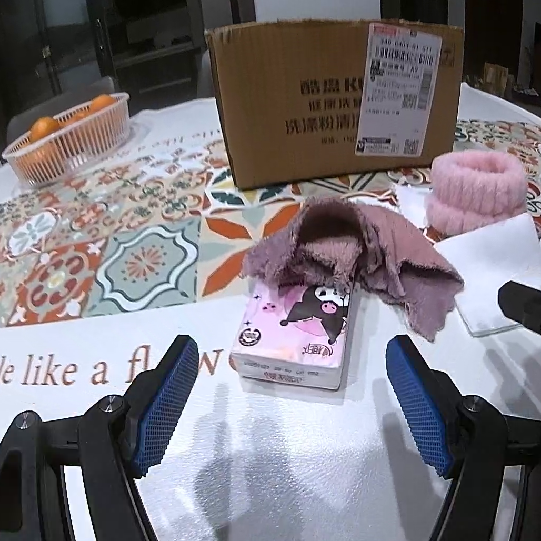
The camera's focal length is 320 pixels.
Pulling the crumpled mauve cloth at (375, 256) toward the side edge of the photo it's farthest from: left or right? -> left
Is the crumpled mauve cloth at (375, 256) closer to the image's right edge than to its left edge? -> yes
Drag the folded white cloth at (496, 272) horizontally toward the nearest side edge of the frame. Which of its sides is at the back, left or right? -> left
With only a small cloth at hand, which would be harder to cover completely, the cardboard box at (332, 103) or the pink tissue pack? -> the cardboard box
